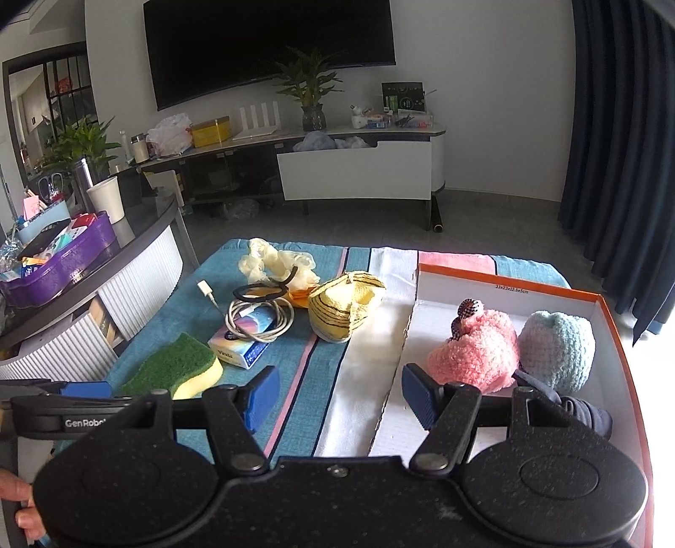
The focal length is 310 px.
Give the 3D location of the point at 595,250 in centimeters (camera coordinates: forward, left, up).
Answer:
(95.7, -104.0, 18.7)

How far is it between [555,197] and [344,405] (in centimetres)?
174.1

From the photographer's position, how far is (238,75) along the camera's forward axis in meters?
1.260

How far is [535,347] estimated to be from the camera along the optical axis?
9.10 inches

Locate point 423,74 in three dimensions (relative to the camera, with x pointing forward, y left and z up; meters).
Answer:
(1.171, -0.393, 1.045)

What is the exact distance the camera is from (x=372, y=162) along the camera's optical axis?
42.89 inches

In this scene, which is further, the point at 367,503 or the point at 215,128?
the point at 215,128

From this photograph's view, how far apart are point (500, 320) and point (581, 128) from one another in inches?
54.90

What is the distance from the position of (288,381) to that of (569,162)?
5.176 ft

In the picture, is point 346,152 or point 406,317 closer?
point 406,317

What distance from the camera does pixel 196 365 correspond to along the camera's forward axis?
0.927 ft

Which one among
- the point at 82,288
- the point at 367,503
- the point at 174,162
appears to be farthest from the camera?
the point at 174,162

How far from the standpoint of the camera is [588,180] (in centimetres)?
96.1

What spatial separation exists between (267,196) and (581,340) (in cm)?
142.0

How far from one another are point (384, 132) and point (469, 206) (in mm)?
657

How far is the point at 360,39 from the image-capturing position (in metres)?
1.069

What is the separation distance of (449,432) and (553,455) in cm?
2.6

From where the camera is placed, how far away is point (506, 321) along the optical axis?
244 millimetres

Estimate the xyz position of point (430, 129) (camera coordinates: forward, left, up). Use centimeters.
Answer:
(110.7, -36.5, 67.5)

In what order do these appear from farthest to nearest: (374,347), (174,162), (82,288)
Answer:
(174,162) > (82,288) > (374,347)

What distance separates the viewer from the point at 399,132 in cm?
107.0

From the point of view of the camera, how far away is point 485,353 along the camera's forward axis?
218 millimetres

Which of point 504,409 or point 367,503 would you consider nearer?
point 367,503
